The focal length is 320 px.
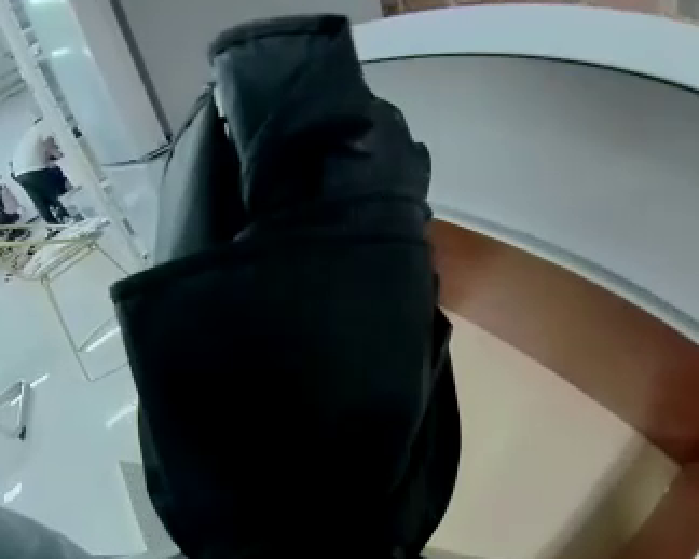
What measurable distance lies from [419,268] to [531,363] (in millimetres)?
232

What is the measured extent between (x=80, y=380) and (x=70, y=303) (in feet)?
2.564

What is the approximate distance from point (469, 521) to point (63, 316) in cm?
204.6

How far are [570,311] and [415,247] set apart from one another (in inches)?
7.14

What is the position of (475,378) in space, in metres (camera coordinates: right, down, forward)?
(0.108, 0.078, 0.260)

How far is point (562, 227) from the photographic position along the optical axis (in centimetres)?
14.1

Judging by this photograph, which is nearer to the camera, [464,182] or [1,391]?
[464,182]

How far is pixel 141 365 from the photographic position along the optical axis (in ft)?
0.182

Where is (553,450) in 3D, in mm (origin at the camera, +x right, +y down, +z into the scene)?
(157, 115, 203)

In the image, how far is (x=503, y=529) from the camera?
182 mm

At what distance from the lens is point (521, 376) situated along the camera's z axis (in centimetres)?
24.7

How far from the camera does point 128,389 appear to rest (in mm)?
934

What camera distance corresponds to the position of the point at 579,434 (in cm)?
20.2

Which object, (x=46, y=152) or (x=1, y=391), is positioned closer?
(x=1, y=391)

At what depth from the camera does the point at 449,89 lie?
0.496ft

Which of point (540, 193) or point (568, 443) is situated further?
point (568, 443)

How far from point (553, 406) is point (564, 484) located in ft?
0.193

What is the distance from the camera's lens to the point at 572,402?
8.59 inches

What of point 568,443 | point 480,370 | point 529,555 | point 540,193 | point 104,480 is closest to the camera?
point 540,193

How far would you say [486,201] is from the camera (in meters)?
0.166

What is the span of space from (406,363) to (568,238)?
120mm

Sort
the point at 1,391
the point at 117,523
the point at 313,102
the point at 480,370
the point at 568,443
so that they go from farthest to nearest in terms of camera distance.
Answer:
the point at 1,391, the point at 117,523, the point at 480,370, the point at 568,443, the point at 313,102

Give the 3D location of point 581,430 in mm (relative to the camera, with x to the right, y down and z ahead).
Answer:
(178, 99, 203)
